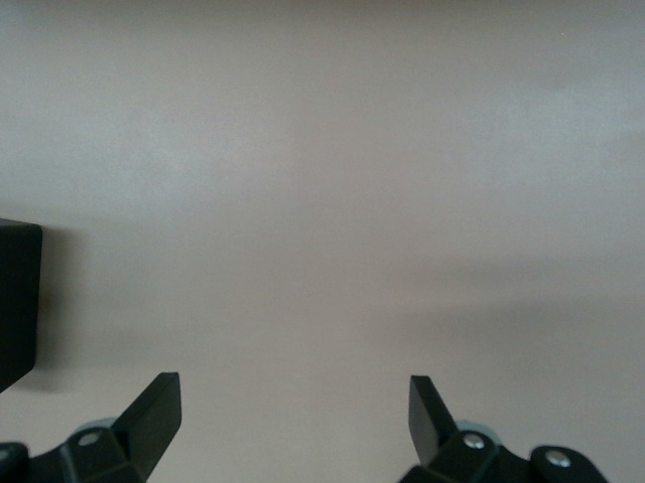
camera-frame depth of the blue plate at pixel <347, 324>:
Blue plate not found.
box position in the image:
<18, 303>
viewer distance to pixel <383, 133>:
0.536 m.
